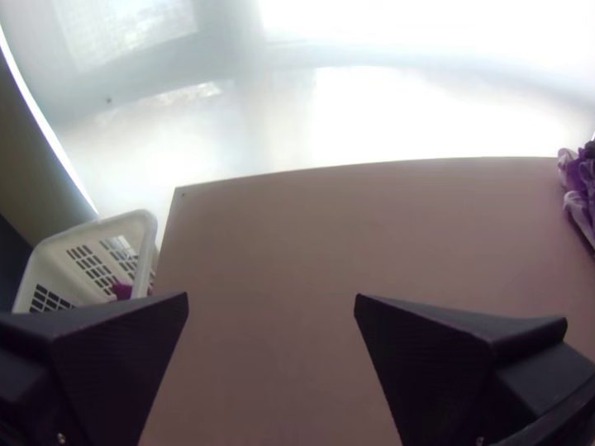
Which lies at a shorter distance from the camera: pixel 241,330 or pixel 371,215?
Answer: pixel 241,330
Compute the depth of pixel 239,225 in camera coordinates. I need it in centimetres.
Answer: ~46.5 centimeters
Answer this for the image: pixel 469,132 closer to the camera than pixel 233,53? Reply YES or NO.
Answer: NO
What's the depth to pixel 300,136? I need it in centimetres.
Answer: ~64.7 centimeters
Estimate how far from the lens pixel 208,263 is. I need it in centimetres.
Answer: ~42.0 centimeters
